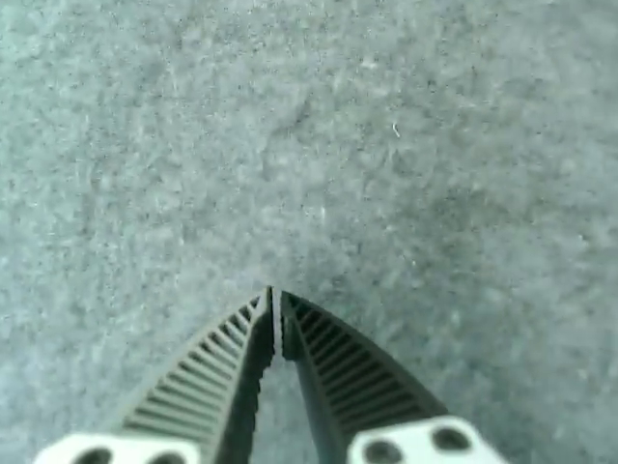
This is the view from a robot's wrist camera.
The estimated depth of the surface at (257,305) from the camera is 0.121 m.
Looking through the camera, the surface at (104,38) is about 0.198 m away.
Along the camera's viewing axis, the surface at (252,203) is 0.180 m out.
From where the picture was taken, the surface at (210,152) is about 0.187 m away.
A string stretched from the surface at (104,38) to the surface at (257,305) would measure 0.153 m.
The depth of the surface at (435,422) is 0.075 m.
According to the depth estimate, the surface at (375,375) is 0.092 m from the camera.
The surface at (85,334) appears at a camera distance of 0.177 m.
